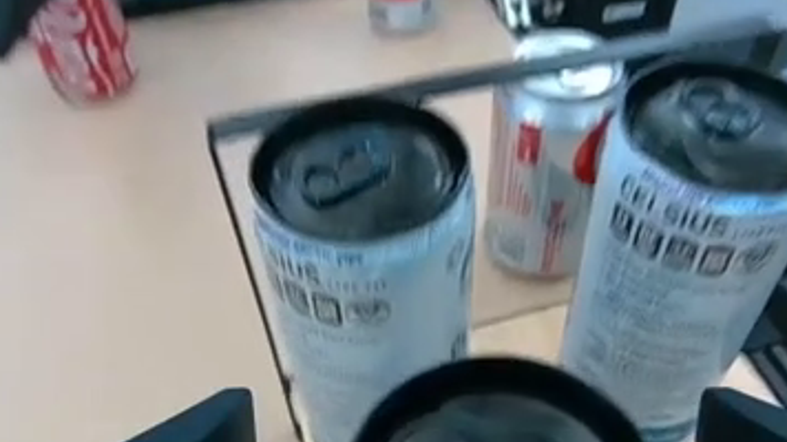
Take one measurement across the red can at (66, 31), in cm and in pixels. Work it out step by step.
Real size: about 6.7 cm
Edges: (33, 44), (120, 12)
Apparent size = sqrt((120 - 33)^2 + (44 - 12)^2) = 93 px
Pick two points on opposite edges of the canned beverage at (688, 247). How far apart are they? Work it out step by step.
Real size: about 5.6 cm
Edges: (596, 196), (770, 293)
Apparent size = sqrt((770 - 596)^2 + (293 - 196)^2) = 199 px
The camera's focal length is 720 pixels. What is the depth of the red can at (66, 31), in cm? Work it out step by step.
Depth = focal length * real size / apparent size = 720 * 6.7 / 93 = 51.9 cm
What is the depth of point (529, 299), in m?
0.41
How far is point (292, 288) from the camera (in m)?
0.18
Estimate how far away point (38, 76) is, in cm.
59.6
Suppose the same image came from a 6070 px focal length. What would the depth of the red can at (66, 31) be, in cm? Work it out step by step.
Depth = focal length * real size / apparent size = 6070 * 6.7 / 93 = 437.3 cm
